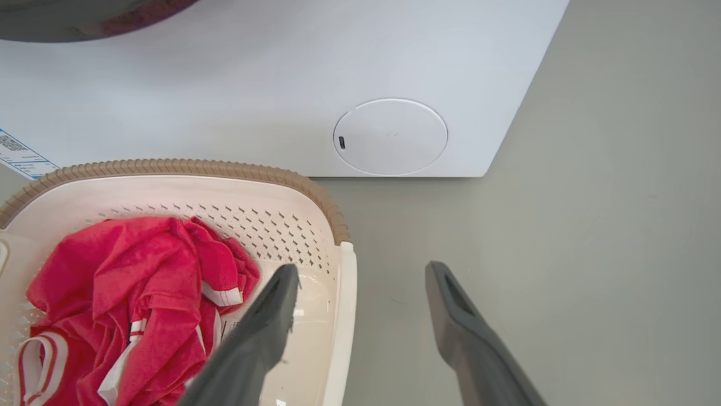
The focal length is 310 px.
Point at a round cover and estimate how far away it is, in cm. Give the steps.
Location: (390, 137)
Opposite edges: (333, 137), (448, 137)
Size in pixels = 448 - 333 = 115 px
Physical size ~ 9.7 cm
Distance from the camera = focal length * physical size / size in pixels = 310 * 9.7 / 115 = 26.1 cm
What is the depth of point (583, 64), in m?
0.419
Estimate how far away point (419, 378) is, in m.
0.291
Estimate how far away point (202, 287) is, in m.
0.300
